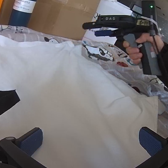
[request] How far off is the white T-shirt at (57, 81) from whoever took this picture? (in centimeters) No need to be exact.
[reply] I'd say 25 cm.
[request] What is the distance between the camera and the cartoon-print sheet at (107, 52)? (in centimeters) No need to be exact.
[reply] 62 cm or so.
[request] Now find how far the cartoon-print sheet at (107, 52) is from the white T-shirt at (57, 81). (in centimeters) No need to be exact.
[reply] Best guess: 41 cm.
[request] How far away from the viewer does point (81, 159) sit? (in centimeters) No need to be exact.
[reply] 14 cm, roughly.
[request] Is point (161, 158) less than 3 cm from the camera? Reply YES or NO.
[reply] NO
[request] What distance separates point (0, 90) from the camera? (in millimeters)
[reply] Approximately 174 mm.
